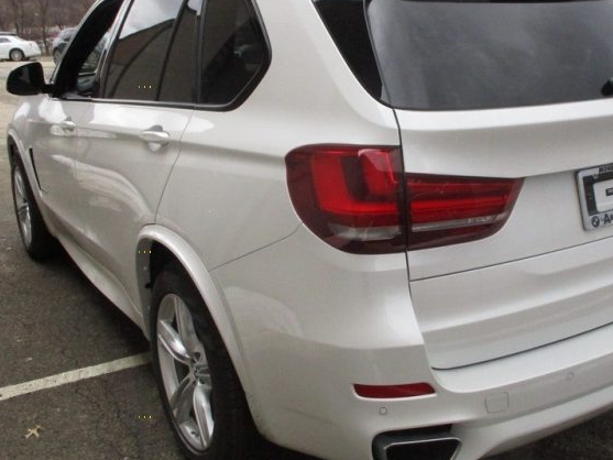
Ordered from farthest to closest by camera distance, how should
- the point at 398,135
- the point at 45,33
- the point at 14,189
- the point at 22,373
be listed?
the point at 45,33
the point at 14,189
the point at 22,373
the point at 398,135

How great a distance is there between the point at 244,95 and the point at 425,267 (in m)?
0.83

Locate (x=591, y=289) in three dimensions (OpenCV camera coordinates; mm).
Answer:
(834, 176, 2047)

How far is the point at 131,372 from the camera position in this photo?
3.46 m

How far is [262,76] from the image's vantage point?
2.17 metres

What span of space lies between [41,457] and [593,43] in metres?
2.48

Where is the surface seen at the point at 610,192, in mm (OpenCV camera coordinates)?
(893, -111, 2041)

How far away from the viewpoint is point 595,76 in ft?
6.90

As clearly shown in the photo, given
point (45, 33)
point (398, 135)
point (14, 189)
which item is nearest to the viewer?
point (398, 135)

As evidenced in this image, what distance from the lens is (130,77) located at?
3.17 m

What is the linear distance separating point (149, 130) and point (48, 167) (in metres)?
1.62

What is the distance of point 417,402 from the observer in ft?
6.10

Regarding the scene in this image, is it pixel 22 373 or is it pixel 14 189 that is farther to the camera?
pixel 14 189

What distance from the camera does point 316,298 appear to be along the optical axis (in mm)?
1908

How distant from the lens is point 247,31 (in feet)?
7.58

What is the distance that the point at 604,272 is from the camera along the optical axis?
207cm

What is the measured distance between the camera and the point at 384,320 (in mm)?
1830

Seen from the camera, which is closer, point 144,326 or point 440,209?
point 440,209

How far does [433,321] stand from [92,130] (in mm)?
2040

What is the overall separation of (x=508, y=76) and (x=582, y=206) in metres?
0.43

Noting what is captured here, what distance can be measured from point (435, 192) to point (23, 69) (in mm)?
3133

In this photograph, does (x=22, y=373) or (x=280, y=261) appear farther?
(x=22, y=373)

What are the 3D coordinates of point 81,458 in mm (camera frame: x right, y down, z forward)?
(-838, 855, 2799)
